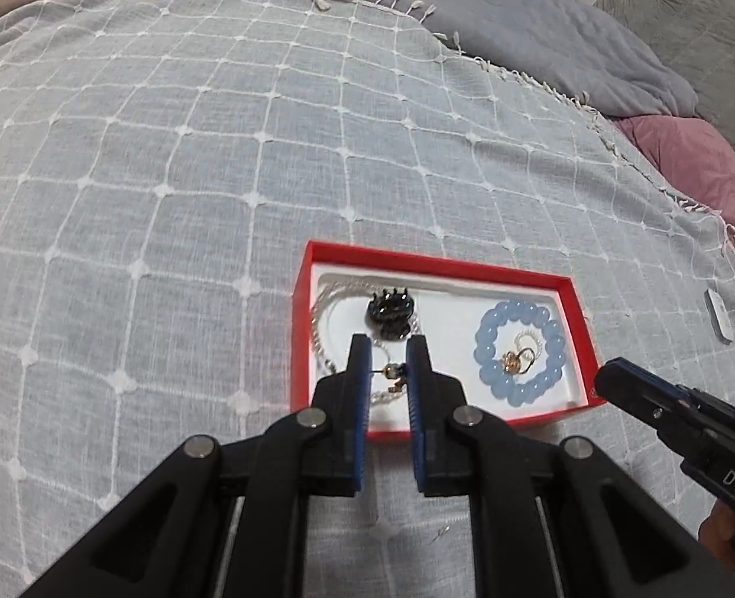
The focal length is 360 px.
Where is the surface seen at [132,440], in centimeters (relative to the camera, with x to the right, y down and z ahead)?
(-12.2, 7.7, 15.1)

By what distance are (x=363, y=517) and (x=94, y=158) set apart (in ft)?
1.024

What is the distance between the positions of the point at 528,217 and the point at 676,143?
629 mm

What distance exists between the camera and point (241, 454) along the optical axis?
75 mm

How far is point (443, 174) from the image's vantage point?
31.6 centimetres

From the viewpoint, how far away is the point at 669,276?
1.238 feet

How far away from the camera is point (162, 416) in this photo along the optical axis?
0.163 metres

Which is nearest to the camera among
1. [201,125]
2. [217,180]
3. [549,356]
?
[549,356]

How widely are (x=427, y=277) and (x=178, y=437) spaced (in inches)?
6.35

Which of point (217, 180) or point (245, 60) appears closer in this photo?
point (217, 180)

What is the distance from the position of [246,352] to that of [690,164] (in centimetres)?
87.8

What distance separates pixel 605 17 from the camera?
2.436 feet

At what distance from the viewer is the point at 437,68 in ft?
1.445

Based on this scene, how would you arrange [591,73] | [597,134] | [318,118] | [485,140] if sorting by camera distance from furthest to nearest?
[591,73], [597,134], [485,140], [318,118]

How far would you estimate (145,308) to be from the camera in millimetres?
185

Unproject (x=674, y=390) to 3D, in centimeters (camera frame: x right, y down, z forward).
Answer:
(14.8, 5.1, 12.8)

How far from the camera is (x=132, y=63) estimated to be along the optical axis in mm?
276

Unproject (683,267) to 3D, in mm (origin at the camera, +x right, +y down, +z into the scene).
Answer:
(493, -31, 410)

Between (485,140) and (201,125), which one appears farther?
(485,140)

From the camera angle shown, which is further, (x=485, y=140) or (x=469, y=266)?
(x=485, y=140)

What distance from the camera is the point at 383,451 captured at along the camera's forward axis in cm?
19.1

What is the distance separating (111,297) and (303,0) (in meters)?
0.523

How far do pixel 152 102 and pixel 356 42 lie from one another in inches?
11.82
